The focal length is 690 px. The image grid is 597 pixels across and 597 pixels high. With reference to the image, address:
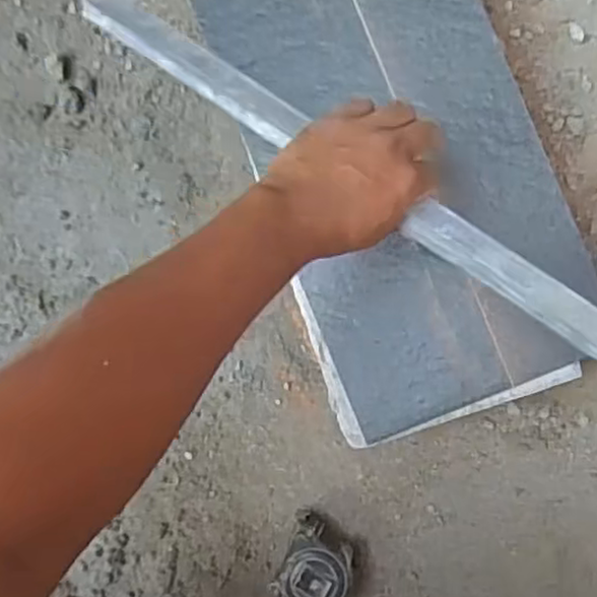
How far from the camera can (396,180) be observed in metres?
0.427

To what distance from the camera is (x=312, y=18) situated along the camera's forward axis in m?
0.577

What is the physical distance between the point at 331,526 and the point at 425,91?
39.2 centimetres

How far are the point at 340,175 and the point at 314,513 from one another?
354 millimetres

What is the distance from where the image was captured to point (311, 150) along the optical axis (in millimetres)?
438

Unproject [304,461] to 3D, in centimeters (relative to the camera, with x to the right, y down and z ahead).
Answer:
(0.8, 15.3, 65.0)

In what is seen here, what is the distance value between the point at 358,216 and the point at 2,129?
47.5 cm

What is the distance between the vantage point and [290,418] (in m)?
0.653

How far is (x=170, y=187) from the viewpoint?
710mm

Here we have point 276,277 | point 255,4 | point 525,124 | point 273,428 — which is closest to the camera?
point 276,277

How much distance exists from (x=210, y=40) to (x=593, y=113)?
332mm

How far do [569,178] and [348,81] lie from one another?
210 millimetres

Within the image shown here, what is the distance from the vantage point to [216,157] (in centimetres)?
69.9

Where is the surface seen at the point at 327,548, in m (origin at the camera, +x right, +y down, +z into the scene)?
(0.028, 0.226, 0.617)

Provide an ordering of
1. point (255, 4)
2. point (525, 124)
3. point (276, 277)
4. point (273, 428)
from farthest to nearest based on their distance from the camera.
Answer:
1. point (273, 428)
2. point (255, 4)
3. point (525, 124)
4. point (276, 277)

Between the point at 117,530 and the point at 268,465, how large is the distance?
169mm

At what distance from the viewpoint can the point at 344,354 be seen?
55.5 centimetres

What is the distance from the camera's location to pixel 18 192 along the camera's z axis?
75.2 cm

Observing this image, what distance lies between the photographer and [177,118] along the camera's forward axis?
710 mm

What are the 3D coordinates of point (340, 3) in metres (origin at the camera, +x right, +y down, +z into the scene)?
(0.037, -0.238, 0.570)

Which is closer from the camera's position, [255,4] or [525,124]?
[525,124]

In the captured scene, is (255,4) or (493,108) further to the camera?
(255,4)
